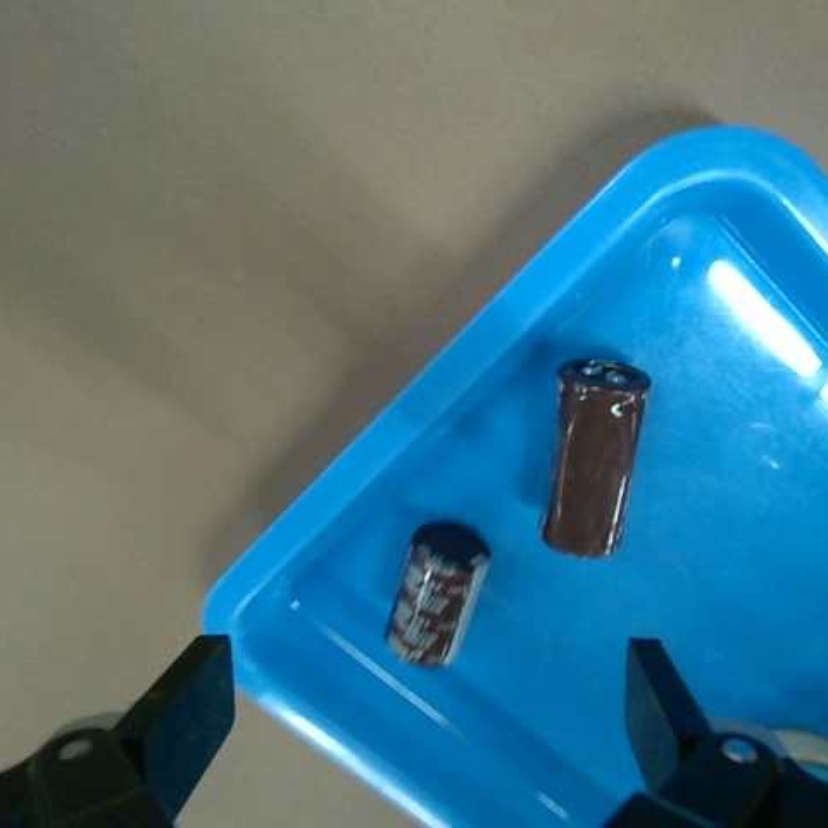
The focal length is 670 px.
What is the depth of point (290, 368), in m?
0.239
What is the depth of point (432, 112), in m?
0.204
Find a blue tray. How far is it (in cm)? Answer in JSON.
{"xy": [823, 492], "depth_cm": 23.8}
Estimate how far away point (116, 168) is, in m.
0.217
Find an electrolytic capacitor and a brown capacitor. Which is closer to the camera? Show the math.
Electrolytic capacitor: at (449, 556), depth ≈ 23.3 cm
Brown capacitor: at (601, 392), depth ≈ 20.0 cm
Compare the depths: 20.0 < 23.3
Closer to the camera: brown capacitor
